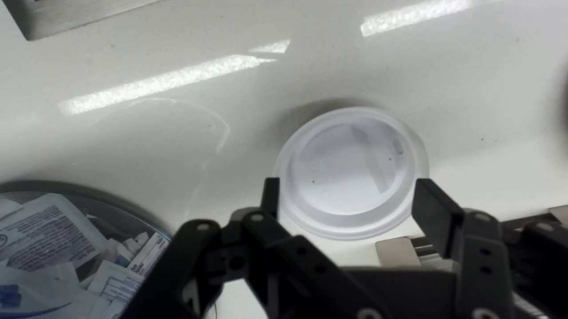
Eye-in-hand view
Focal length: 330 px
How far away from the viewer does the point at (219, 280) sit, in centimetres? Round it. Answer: 12
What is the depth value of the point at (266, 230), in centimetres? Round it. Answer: 11
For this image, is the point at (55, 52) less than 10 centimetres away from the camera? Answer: No.
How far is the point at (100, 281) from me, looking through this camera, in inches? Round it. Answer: 7
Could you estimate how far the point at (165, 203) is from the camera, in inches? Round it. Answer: 9
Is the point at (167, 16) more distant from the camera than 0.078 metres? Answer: Yes.
